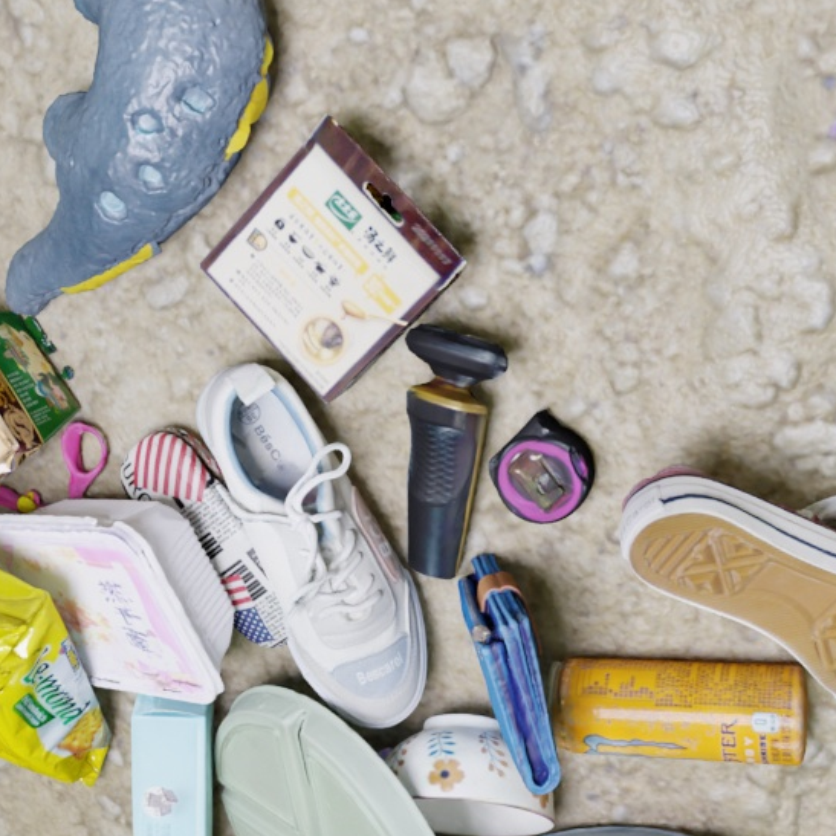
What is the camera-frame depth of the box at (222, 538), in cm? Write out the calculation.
Opposite edges: (131, 449), (285, 640)
Actual size across the line of sight ≈ 15.9 cm
Size in the image = sqrt((285 - 131)^2 + (640 - 449)^2) = 245 px
Focal length ≈ 1400 px
Distance from the camera = focal length * actual size / size in the image = 1400 * 15.9 / 245 = 90.9 cm
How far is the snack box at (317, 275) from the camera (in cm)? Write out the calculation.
Opposite edges: (258, 332), (401, 189)
Actual size across the line of sight ≈ 11.6 cm
Size in the image = sqrt((401 - 258)^2 + (332 - 189)^2) = 202 px
Distance from the camera = focal length * actual size / size in the image = 1400 * 11.6 / 202 = 80.4 cm
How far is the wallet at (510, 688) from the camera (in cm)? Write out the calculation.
Opposite edges: (476, 556), (552, 791)
Actual size across the line of sight ≈ 14.4 cm
Size in the image = sqrt((552 - 476)^2 + (791 - 556)^2) = 247 px
Distance from the camera = focal length * actual size / size in the image = 1400 * 14.4 / 247 = 81.6 cm
